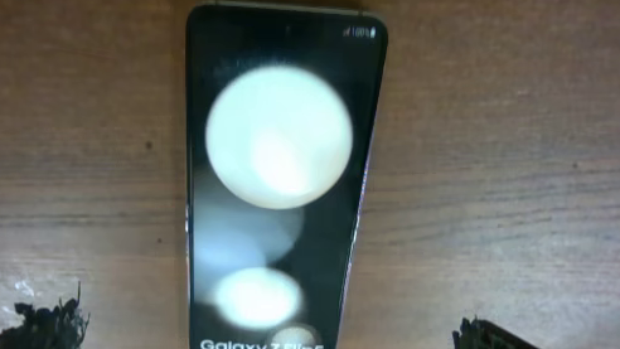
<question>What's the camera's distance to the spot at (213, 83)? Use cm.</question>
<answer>14.8</answer>
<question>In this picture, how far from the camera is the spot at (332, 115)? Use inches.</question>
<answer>6.2</answer>
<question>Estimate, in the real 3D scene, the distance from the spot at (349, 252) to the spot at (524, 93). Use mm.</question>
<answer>94</answer>
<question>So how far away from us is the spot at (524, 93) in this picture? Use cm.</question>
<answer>16.8</answer>
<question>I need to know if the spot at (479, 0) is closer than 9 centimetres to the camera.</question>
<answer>No.</answer>
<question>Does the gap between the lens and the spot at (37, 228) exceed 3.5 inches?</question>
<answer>Yes.</answer>
